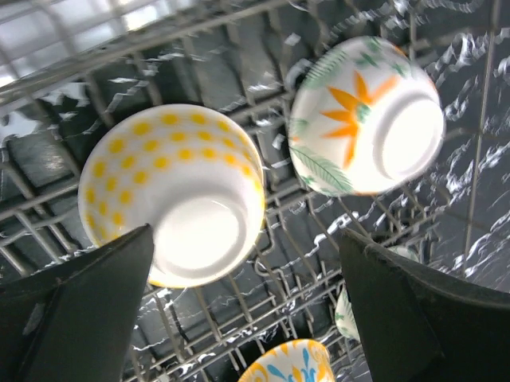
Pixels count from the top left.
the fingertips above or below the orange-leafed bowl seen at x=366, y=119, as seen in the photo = below
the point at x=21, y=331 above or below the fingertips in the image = below
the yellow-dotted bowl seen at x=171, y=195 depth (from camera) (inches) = 6.1
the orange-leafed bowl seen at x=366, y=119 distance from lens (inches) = 7.5
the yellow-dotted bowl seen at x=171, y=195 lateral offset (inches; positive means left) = +1.4
